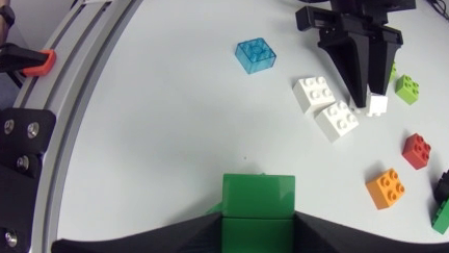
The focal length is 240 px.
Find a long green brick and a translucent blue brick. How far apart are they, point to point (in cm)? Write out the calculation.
Long green brick: at (444, 217), depth ~ 21.1 cm
Translucent blue brick: at (255, 55), depth ~ 22.7 cm
Difference in the image plane ~ 28.4 cm
Depth difference = 22.7 - 21.1 = 1.6 cm
Total distance = sqrt(difference in the image plane**2 + depth difference**2) = sqrt(28.4**2 + 1.6**2) = 28.4 cm
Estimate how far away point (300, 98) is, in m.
0.235
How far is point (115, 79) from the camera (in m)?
0.204
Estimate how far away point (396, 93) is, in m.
0.289
